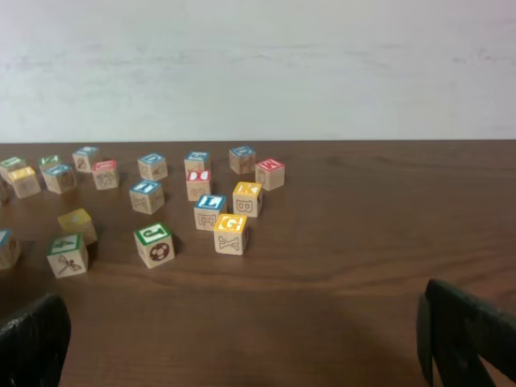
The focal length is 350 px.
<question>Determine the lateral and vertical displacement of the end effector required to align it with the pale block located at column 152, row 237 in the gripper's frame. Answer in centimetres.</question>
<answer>left by 8.5, then down by 11.3</answer>
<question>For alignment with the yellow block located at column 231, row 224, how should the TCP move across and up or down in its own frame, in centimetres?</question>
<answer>left by 0.7, then down by 10.7</answer>
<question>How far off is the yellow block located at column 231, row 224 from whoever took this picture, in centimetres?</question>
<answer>35.7</answer>
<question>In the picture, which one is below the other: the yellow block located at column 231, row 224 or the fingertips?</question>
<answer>the fingertips</answer>
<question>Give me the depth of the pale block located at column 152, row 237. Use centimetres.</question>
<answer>34.5</answer>
